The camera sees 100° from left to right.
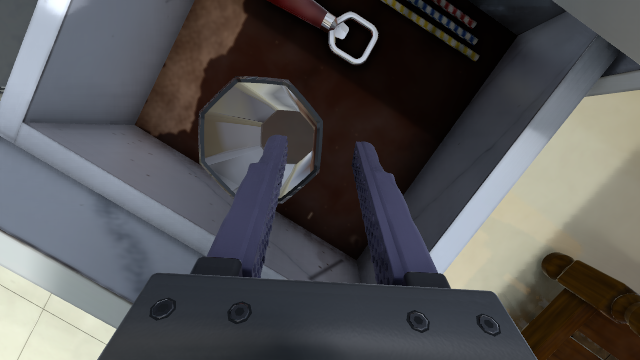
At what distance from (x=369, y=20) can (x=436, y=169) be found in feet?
0.507

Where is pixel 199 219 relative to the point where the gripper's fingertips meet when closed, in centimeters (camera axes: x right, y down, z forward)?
(-8.8, 4.7, 2.9)

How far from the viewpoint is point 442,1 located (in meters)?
0.246

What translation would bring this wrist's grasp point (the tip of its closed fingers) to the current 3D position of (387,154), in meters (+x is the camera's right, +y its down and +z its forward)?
(0.069, -0.008, 0.111)

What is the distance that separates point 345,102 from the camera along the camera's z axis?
270 millimetres

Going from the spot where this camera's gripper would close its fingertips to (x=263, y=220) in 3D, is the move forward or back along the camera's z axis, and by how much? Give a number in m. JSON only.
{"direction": "back", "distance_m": 0.072}

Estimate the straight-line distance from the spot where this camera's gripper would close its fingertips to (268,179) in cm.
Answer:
5.7

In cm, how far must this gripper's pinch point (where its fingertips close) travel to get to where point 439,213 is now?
10.5

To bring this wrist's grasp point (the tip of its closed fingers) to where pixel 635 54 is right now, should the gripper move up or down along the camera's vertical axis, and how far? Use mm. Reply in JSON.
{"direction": "up", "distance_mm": 27}

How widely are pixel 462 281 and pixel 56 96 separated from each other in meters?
0.777

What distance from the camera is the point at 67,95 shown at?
0.197 metres

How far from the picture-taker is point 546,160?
0.601 metres

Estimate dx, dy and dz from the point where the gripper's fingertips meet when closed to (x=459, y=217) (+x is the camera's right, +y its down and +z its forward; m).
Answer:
(0.093, 0.043, 0.013)

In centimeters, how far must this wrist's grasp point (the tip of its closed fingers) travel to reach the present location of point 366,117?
12.3

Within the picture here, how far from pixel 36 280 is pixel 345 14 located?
284mm

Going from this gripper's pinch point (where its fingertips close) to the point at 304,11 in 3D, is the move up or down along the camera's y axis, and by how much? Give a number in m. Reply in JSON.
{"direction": "up", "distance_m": 0.133}

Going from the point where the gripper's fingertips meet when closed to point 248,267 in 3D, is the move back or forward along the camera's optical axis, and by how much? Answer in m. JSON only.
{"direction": "back", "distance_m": 0.090}

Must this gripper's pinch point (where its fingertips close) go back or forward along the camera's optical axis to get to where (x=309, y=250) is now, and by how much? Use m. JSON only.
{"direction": "forward", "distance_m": 0.088}

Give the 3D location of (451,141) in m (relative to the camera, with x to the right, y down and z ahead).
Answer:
(0.124, -0.036, 0.254)

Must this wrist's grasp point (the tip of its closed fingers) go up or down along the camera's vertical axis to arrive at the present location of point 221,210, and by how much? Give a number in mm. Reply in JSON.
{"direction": "down", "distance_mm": 44}
